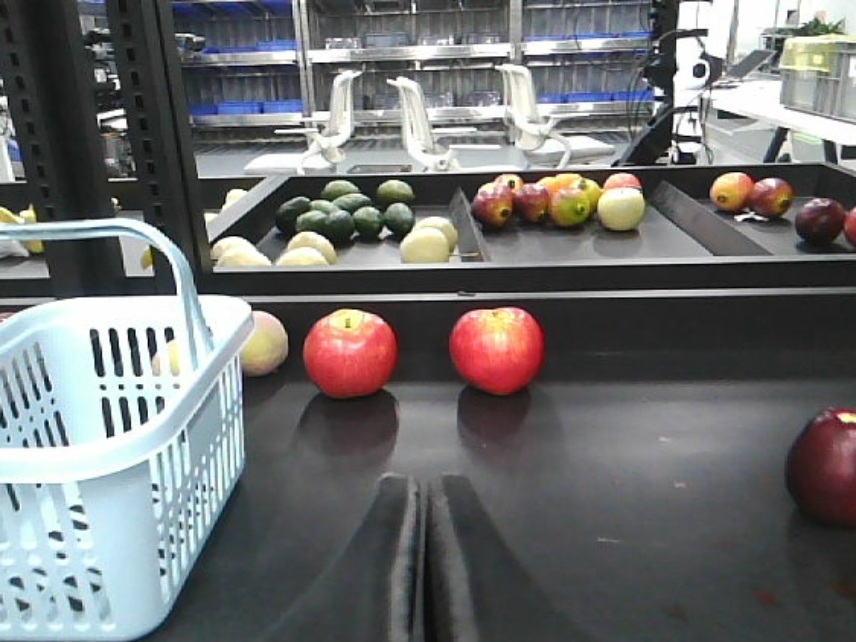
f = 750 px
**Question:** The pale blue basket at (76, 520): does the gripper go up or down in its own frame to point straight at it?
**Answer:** down

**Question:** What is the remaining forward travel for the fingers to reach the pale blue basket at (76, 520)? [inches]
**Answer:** 10.7 in

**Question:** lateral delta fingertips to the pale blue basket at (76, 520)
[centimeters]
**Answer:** 19.4 cm left

